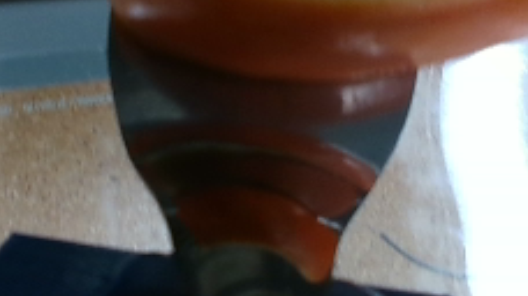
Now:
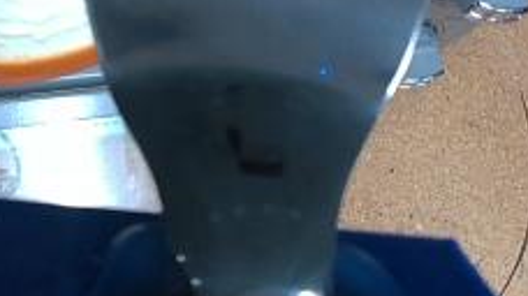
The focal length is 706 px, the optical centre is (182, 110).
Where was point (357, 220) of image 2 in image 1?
out of view
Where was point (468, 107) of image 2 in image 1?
out of view
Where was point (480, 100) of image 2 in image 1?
out of view
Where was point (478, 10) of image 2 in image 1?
out of view
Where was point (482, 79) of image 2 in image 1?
out of view
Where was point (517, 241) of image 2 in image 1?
out of view
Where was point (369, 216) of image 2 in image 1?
out of view
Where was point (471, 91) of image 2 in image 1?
out of view
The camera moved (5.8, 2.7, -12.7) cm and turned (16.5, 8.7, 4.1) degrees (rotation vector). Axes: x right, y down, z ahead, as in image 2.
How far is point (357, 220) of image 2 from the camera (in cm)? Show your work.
Match in image 1: out of view, so can't triangulate
Depth by eye ~ 44.3 cm
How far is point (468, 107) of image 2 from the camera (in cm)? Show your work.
Match in image 1: out of view, so can't triangulate
Depth by eye ~ 49.5 cm
